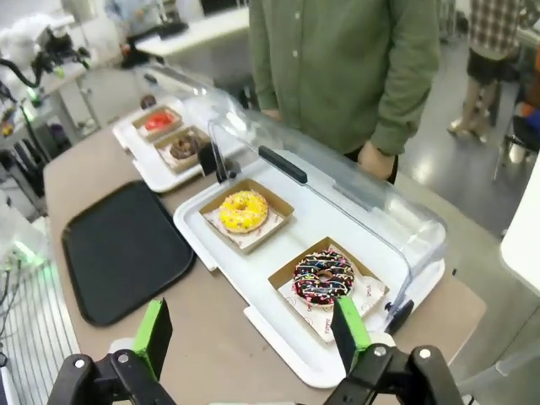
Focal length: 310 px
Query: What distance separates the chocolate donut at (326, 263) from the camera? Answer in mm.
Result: 473mm.
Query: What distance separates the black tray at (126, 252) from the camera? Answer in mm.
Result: 651mm.
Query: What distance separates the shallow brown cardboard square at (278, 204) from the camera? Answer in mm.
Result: 610mm.
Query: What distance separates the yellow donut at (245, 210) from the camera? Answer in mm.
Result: 611mm.
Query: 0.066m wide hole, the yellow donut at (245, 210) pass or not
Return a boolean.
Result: False
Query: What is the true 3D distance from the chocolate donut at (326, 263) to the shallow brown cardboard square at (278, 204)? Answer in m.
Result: 0.182m.
